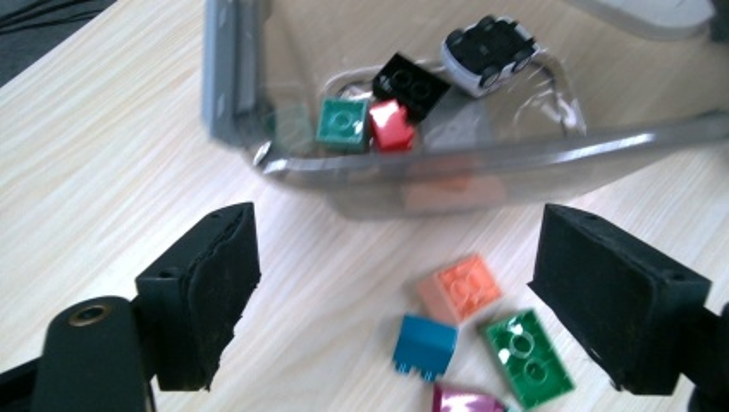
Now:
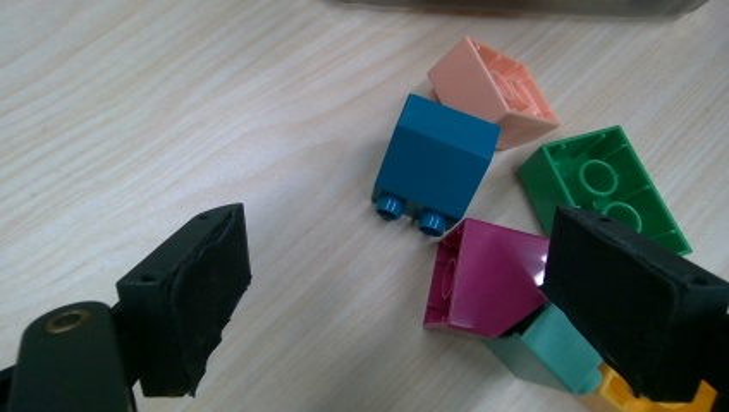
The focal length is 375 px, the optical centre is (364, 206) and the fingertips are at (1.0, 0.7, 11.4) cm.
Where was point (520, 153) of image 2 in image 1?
[479, 316]
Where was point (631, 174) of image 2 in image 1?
[541, 340]
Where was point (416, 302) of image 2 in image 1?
out of view
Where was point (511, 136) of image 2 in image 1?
[469, 312]
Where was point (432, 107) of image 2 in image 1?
[419, 322]
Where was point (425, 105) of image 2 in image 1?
[415, 321]
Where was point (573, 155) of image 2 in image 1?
[506, 328]
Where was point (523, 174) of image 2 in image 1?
[480, 334]
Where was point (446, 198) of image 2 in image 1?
[433, 366]
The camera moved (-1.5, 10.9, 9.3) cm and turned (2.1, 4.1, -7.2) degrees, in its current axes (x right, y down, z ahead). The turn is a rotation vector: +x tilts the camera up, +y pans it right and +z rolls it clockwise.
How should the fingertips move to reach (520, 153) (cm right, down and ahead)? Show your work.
Same point in image 1: (479, 316)
Lens distortion: small
Without the rotation = (479, 316) rotated by (-2.1, -4.1, 7.2) degrees = (436, 341)
Shift in y = 341 - 153 = 188 px
Pixels from centre = 341 - 206 = 135 px
Depth = (focal length * move down - pixels from centre * move ahead) / shift = (375 * 10.9 - 135 * 9.3) / 188 = (4087.5 - 1255.5) / 188 = 2832 / 188 = 15.1 cm
Right of the camera = (x - centre x) * depth / focal length = (520 - 364) * 15.1 / 375 = 6.3 cm
Down from the camera = (y - centre y) * depth / focal length = (153 - 206) * 15.1 / 375 = -2.1 cm
From the fingertips = (right, down, depth) - fingertips = (6.3, -2.1, 15.1) - (1.0, 0.7, 11.4) = (5.3, -2.8, 3.7) cm
Between the fingers? no
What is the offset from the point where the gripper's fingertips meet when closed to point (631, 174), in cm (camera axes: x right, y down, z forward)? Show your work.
Same point in image 1: (541, 340)
Lens distortion: small
Without the rotation = (541, 340) rotated by (-2.1, -4.1, 7.2) degrees = (493, 371)
Shift in y = 371 - 174 = 197 px
Pixels from centre = 371 - 206 = 165 px
Depth = (focal length * move down - pixels from centre * move ahead) / shift = (375 * 10.9 - 165 * 9.3) / 197 = (4087.5 - 1534.5) / 197 = 2553 / 197 = 13.0 cm
Right of the camera = (x - centre x) * depth / focal length = (631 - 364) * 13.0 / 375 = 9.3 cm
Down from the camera = (y - centre y) * depth / focal length = (174 - 206) * 13.0 / 375 = -1.1 cm
From the fingertips = (right, down, depth) - fingertips = (9.3, -1.1, 13.0) - (1.0, 0.7, 11.4) = (8.3, -1.8, 1.6) cm
Between the fingers? no
